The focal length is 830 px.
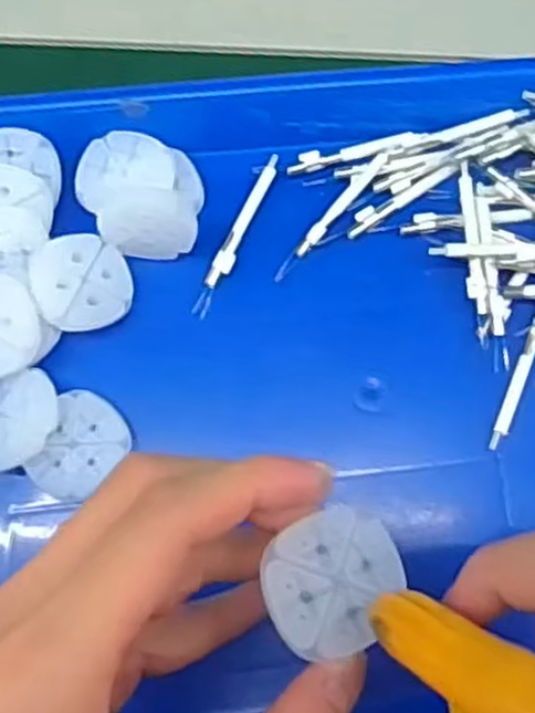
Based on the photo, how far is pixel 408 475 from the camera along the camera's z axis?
0.30 meters

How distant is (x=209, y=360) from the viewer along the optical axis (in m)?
0.32

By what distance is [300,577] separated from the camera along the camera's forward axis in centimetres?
22.0

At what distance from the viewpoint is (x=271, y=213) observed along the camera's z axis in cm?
32.9

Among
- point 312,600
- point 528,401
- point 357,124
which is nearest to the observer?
point 312,600

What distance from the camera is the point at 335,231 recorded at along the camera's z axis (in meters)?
0.33

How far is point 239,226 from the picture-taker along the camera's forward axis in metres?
0.33

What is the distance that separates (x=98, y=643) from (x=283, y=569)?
52 millimetres

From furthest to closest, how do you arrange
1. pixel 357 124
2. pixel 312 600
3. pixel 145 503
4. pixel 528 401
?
pixel 357 124 > pixel 528 401 > pixel 312 600 > pixel 145 503

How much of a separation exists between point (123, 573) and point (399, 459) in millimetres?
143

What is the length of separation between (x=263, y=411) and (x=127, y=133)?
12.0 centimetres

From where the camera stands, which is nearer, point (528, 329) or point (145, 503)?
point (145, 503)

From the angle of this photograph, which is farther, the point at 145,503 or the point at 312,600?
the point at 312,600

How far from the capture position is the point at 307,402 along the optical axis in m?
0.32

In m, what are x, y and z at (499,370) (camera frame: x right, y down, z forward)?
(0.087, 0.005, 0.307)

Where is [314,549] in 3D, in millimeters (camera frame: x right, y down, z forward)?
(13, 50, 223)

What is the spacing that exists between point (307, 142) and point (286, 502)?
18.1 cm

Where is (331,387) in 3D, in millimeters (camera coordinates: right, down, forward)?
(24, 11, 316)

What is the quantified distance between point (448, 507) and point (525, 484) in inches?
1.18

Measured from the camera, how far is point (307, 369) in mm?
318

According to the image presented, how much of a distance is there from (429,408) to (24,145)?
0.601 feet

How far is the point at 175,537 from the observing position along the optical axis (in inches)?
7.62

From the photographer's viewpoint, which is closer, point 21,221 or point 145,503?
point 145,503
